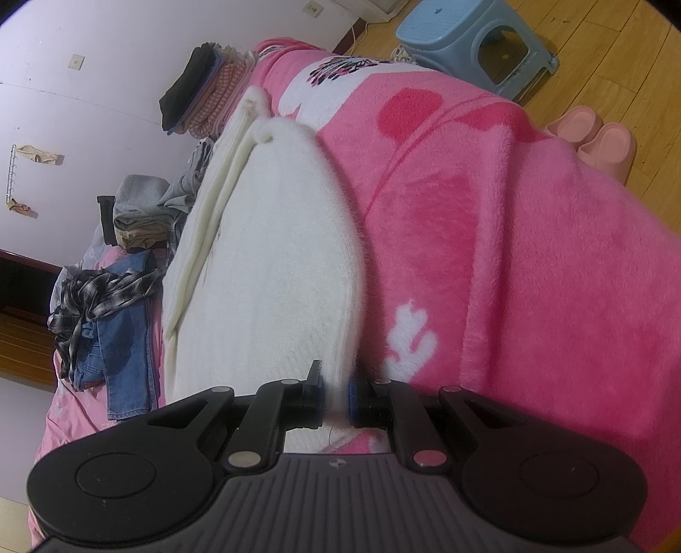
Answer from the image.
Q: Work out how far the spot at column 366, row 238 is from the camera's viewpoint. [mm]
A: about 161 mm
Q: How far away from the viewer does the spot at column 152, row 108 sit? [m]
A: about 1.330 m
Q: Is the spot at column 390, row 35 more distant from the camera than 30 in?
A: yes
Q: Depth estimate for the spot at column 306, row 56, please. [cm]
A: about 38.9 cm
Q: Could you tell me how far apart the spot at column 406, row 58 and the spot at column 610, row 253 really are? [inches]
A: about 43.5 in
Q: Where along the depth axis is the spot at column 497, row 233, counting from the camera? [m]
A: about 0.104 m
